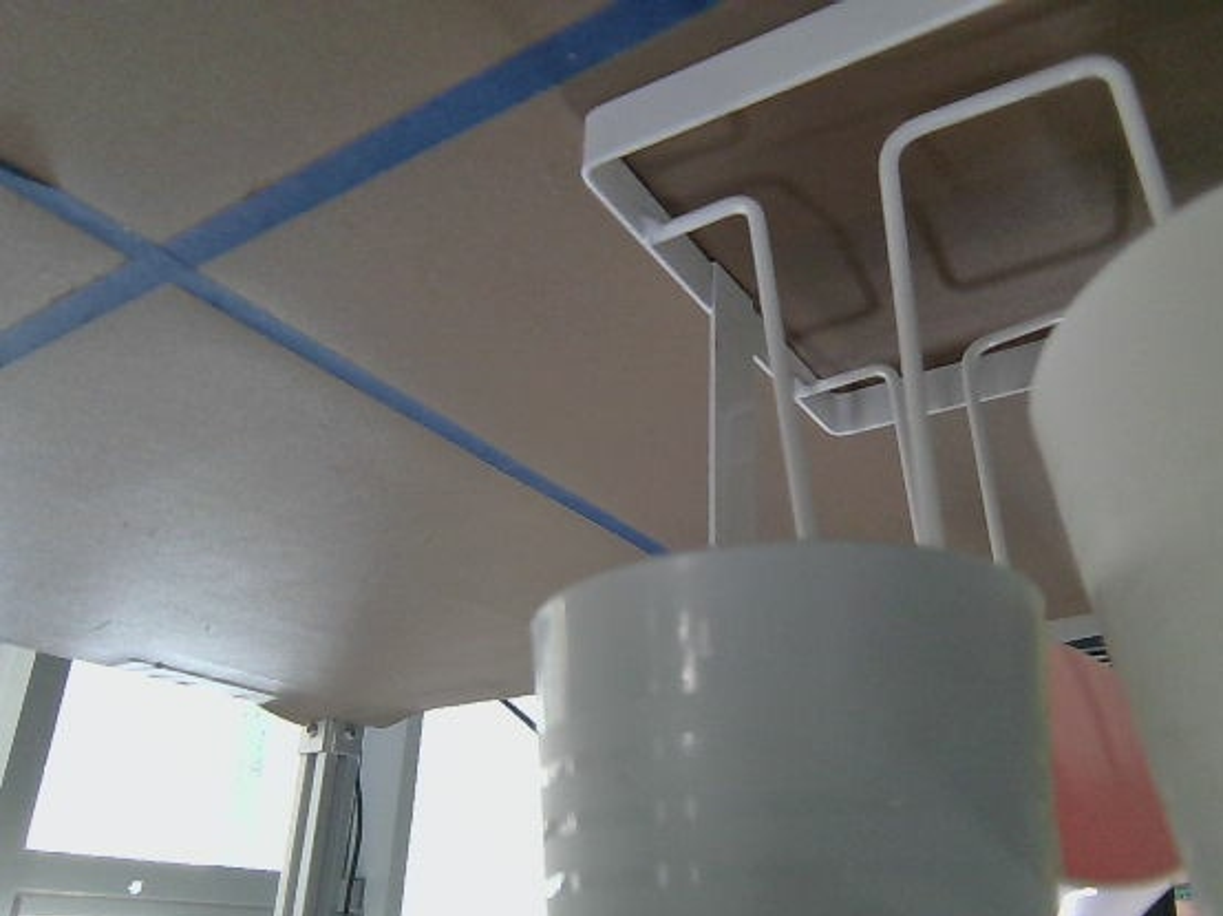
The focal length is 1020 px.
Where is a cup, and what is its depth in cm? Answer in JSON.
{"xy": [802, 848], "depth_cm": 9.1}
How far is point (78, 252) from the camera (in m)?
0.252
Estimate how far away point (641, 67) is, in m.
0.198
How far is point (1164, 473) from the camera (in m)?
0.118
